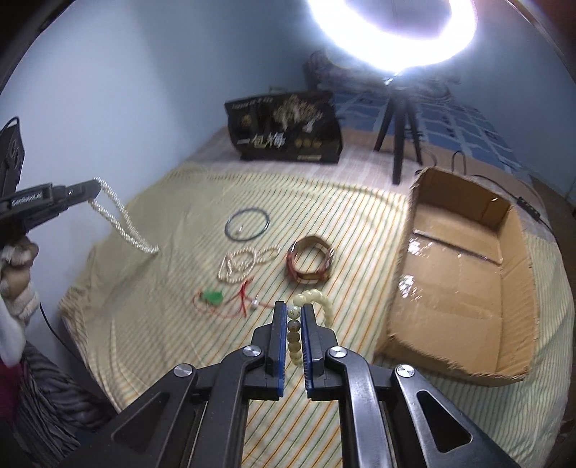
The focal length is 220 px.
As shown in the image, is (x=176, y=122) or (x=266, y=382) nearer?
(x=266, y=382)

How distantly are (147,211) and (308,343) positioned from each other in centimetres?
48.0

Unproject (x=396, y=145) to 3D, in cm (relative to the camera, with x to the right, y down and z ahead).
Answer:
(19.1, -18.6, 33.1)

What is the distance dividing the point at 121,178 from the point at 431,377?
0.675 meters

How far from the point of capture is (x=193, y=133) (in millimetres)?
551

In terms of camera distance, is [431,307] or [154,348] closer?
[431,307]

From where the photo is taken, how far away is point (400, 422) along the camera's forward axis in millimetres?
47

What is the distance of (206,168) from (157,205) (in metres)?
0.151

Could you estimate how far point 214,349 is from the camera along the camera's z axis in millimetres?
221

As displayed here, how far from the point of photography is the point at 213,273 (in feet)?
0.944

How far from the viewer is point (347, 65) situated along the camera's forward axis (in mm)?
772

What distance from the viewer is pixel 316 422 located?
15.9cm

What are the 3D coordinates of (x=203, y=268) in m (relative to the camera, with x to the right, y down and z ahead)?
(-0.121, 0.025, 0.295)

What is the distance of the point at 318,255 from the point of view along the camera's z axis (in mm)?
279

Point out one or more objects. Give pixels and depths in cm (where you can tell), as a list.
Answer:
- pearl necklace (122,224)
- cardboard box (464,298): 19.7 cm
- bead bracelet (317,300)

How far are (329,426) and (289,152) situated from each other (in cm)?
45.7

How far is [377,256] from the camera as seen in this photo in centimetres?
26.2

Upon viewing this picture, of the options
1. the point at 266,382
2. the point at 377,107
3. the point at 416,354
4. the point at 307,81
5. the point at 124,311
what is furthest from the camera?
the point at 307,81
